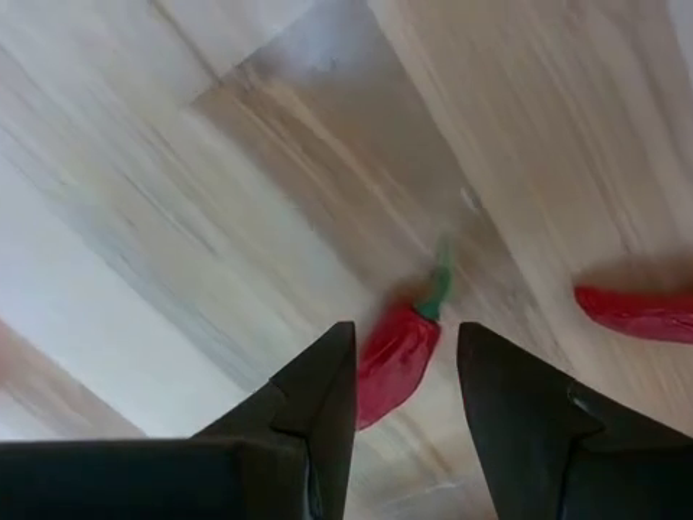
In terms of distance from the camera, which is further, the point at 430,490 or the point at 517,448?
the point at 430,490

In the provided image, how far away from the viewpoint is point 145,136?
4.06 inches

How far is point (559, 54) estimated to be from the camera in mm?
85

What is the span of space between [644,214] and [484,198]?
1.36 inches

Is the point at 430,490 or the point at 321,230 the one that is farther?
the point at 430,490

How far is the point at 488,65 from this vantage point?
8.7 cm

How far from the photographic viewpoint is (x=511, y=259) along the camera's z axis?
107 millimetres

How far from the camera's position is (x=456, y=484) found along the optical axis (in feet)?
0.50

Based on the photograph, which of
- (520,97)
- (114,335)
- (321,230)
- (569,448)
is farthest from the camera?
(114,335)

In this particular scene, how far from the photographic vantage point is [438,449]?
0.473 feet

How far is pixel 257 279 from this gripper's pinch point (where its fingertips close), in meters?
0.04

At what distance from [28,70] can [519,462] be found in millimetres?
121

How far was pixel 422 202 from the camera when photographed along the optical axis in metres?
0.10

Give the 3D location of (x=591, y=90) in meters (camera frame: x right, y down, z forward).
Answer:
(0.047, -0.032, 0.087)

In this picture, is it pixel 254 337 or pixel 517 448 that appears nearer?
pixel 517 448

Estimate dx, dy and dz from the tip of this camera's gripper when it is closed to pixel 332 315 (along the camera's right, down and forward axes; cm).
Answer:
(-1.8, -0.6, 1.3)

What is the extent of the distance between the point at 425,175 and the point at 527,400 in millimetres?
51

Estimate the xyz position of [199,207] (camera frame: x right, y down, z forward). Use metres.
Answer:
(-0.034, -0.012, 0.110)

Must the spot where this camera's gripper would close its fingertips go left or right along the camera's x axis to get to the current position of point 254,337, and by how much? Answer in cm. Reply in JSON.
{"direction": "left", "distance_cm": 3.9}

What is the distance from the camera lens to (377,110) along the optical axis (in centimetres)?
9.4

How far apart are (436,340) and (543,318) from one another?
2.7 cm

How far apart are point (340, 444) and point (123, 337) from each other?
8.4 centimetres

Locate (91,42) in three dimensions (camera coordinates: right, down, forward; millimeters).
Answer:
(-50, -43, 94)

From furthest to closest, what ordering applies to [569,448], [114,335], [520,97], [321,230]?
1. [114,335]
2. [321,230]
3. [520,97]
4. [569,448]

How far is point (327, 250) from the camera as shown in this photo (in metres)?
0.11

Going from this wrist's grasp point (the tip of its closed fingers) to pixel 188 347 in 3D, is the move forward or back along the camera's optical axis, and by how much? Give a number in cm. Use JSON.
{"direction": "forward", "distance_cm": 2.5}
